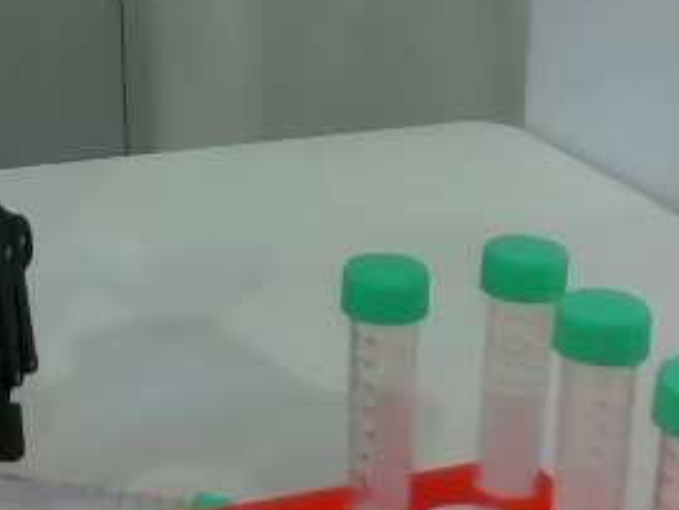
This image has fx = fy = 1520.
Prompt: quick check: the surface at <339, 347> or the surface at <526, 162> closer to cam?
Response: the surface at <339, 347>

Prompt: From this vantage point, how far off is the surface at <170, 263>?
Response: 0.710 meters or so.

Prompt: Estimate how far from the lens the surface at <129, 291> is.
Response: The depth is 0.675 meters.

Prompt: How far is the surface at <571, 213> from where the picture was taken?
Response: Close to 0.784 meters.

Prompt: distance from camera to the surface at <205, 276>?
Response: Roughly 0.695 meters.

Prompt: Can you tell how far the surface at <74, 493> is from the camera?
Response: Roughly 0.511 meters from the viewpoint.

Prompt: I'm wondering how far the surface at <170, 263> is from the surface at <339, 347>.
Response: Roughly 0.118 meters in a straight line.

